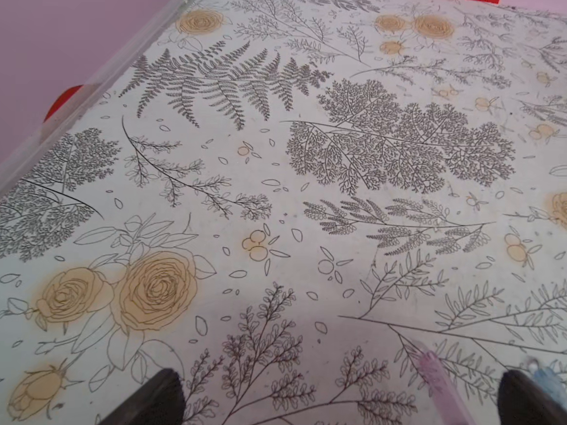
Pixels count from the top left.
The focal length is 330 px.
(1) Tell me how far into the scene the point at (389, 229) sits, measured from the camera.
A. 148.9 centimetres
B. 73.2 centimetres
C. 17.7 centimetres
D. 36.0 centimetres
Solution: C
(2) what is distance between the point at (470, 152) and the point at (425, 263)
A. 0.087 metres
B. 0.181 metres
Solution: A
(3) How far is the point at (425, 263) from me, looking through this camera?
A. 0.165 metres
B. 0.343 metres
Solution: A
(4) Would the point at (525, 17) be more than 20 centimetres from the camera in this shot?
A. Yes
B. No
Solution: A
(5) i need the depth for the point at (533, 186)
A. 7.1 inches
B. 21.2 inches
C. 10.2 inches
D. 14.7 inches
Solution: A
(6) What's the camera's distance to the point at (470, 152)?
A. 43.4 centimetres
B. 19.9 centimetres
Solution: B
